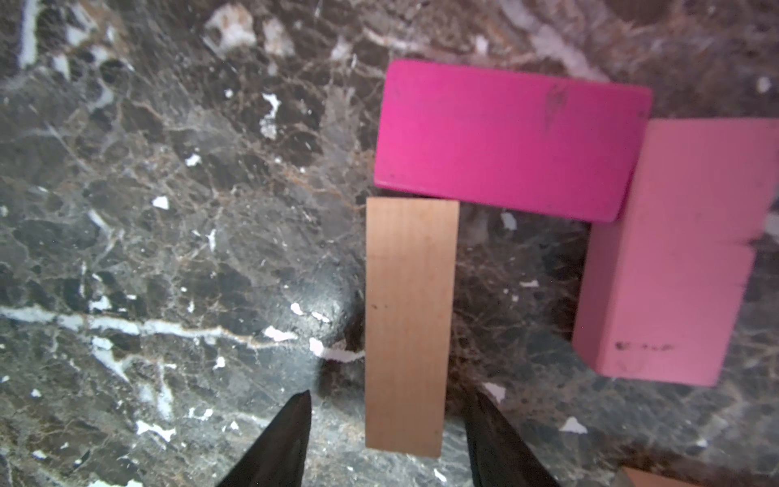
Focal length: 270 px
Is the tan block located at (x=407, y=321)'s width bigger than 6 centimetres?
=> no
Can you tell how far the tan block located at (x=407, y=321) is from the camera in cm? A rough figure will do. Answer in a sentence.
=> The depth of the tan block located at (x=407, y=321) is 8 centimetres.
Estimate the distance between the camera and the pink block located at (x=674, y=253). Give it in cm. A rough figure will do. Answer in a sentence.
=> The distance from the camera to the pink block located at (x=674, y=253) is 7 centimetres.
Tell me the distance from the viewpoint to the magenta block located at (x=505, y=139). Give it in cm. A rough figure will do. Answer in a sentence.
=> The depth at the magenta block located at (x=505, y=139) is 7 centimetres.
